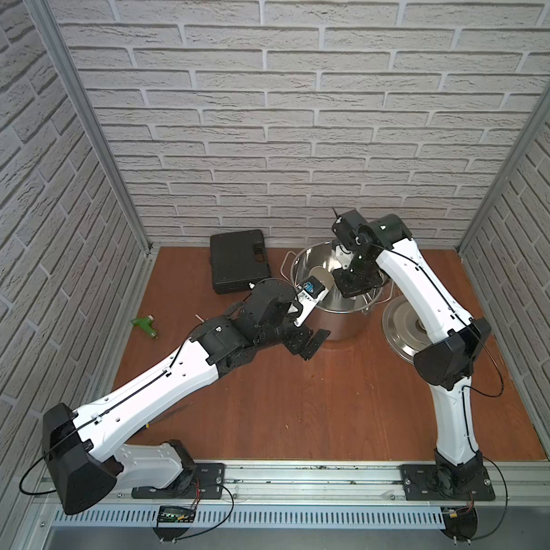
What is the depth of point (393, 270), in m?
0.586
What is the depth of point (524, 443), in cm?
81.9
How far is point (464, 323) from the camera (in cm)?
53.2
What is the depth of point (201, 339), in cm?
49.6
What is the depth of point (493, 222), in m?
1.100
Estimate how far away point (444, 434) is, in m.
0.648
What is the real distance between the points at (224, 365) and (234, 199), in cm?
74.5
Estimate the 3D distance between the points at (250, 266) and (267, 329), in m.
0.549
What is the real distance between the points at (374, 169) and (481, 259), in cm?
51.3
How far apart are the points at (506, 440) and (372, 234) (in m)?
0.661
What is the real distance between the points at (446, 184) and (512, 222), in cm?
22.4
